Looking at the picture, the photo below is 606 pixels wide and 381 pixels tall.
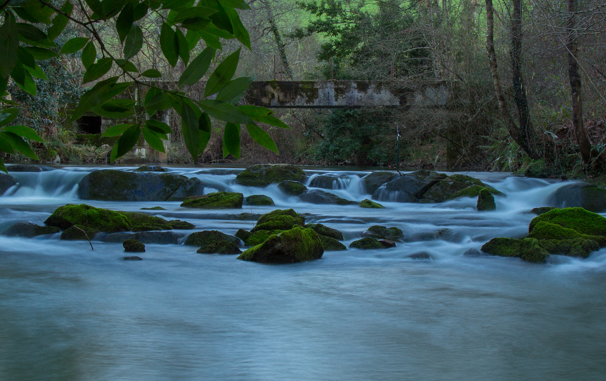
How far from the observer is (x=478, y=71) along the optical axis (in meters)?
22.1

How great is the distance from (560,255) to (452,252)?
1.48 meters

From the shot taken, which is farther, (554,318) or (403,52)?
(403,52)

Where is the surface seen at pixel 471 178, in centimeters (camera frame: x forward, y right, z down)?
(1736, 413, -31)

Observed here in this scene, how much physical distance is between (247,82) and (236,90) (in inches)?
1.2

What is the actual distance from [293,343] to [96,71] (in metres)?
4.80

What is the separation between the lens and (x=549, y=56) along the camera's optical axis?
15002 mm

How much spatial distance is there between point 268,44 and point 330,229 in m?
22.8

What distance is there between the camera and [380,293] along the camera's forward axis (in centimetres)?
771

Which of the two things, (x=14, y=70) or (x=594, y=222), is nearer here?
(x=14, y=70)

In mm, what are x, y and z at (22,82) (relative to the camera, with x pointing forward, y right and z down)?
(1487, -602, -233)

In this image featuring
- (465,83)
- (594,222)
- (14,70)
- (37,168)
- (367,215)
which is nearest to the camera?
(14,70)

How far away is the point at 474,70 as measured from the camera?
872 inches

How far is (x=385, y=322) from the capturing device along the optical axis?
21.6 feet

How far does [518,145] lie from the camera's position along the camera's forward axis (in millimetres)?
19651

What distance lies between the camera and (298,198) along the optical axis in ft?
55.1

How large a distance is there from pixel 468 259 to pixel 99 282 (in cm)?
493

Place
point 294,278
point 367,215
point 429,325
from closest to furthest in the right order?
point 429,325 → point 294,278 → point 367,215

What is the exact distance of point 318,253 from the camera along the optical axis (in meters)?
9.59

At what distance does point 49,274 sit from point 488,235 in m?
6.68

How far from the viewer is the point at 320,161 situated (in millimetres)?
27579

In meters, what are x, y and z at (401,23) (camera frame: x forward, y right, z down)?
(24.57, 3.48, -5.90)

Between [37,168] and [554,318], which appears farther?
[37,168]
